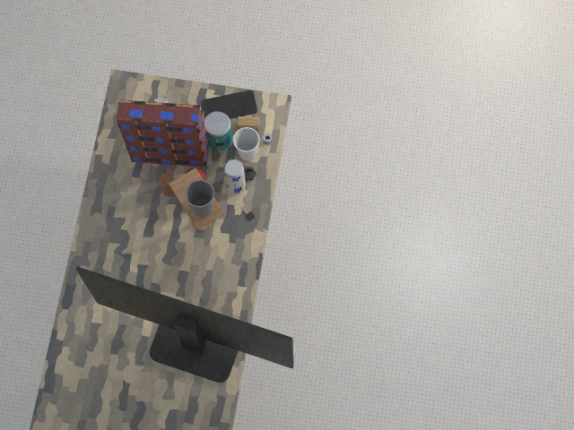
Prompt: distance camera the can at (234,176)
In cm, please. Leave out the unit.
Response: 326

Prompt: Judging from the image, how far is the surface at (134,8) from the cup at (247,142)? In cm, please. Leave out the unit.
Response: 106

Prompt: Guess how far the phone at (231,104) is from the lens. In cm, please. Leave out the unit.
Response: 346

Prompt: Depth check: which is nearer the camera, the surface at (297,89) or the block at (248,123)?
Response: block at (248,123)

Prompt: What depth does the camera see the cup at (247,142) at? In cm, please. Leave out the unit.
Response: 342

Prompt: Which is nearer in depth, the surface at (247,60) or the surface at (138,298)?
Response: surface at (138,298)

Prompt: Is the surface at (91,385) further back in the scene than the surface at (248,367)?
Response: No.

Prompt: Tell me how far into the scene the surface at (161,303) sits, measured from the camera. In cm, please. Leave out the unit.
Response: 293

